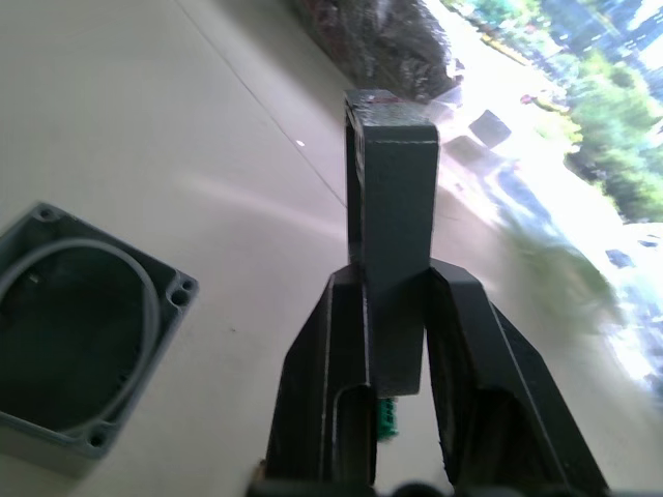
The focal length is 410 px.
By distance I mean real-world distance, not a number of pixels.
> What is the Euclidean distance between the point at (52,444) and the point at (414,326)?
3.5 inches
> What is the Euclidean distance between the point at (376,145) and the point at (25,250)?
4.0 inches
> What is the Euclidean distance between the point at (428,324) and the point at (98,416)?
3.3 inches
